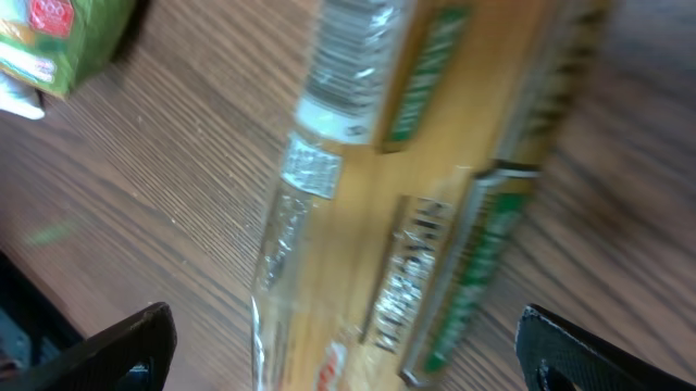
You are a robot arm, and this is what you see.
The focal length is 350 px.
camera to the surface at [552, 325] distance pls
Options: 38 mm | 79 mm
79 mm
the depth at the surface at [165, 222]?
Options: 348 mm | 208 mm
208 mm
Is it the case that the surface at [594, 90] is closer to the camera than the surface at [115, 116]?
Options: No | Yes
Yes
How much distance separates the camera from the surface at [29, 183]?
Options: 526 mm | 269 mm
269 mm
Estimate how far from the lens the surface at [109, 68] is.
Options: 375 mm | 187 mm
187 mm
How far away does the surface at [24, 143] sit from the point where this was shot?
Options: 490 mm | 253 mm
253 mm
